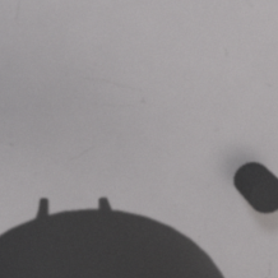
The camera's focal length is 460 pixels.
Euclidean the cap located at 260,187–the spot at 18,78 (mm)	118
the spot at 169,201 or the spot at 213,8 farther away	spot at 169,201
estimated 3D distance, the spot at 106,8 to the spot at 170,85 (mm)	46
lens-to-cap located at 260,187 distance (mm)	220
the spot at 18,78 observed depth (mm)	194
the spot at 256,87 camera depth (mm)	220
